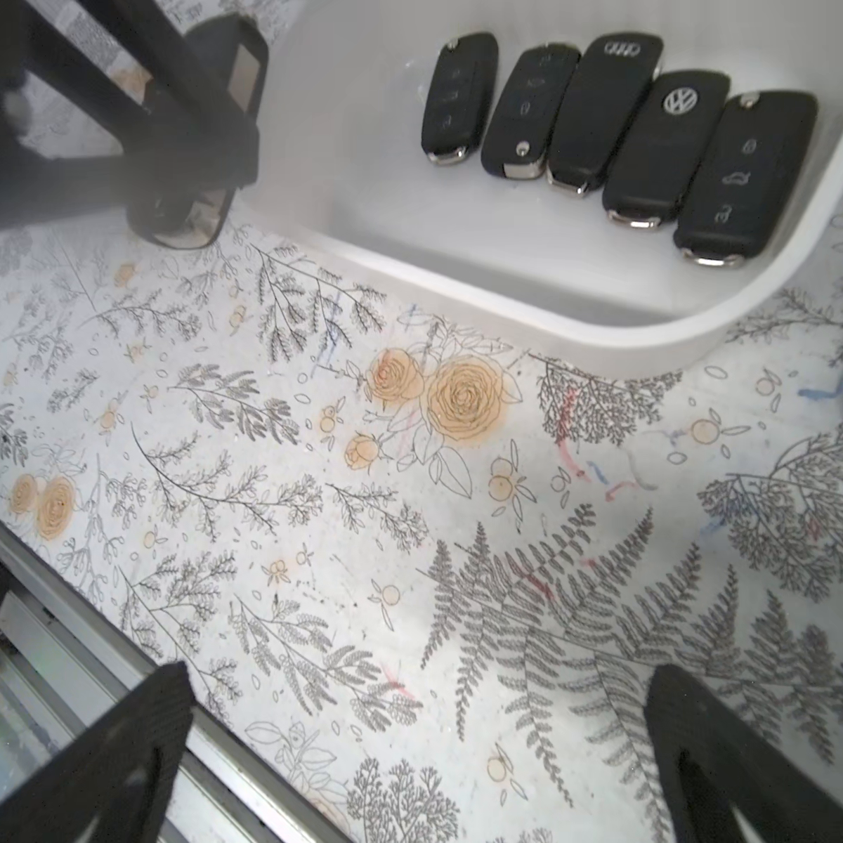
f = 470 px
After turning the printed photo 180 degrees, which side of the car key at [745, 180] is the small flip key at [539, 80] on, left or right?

Right

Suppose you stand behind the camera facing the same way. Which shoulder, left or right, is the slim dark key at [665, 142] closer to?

Right

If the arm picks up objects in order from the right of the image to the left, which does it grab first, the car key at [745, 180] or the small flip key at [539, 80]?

The car key

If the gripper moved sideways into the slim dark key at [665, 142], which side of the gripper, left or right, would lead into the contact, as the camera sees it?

Right

